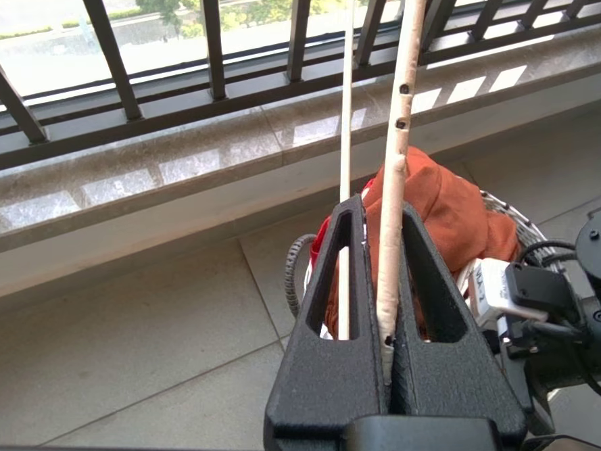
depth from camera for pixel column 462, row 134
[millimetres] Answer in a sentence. Pixel column 462, row 134 has a depth from the camera of 999 millimetres.
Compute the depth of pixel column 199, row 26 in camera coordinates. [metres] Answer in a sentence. The range from the camera to pixel column 199, row 26 is 0.630 metres.
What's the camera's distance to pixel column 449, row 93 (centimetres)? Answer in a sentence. The estimated depth of pixel column 449, row 93 from the camera is 84.1 centimetres.
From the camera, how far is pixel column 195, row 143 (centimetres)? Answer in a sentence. Relative to the camera, pixel column 195, row 143 sits at a depth of 73.8 centimetres.
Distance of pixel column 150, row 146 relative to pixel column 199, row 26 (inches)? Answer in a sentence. The distance from pixel column 199, row 26 to pixel column 150, row 146 is 8.1 inches.
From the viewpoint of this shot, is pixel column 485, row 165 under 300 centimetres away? Yes.
